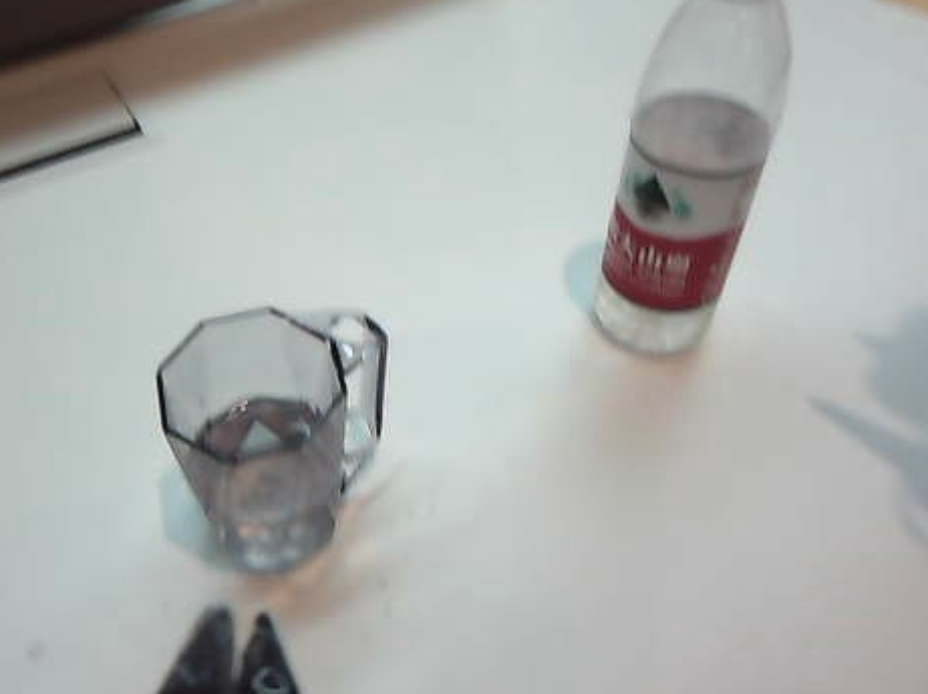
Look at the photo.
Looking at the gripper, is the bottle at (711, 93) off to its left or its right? right
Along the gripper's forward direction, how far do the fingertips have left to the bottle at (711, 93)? 32.6 cm
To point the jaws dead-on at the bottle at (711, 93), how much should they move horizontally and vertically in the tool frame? right 17.2 cm, down 4.2 cm
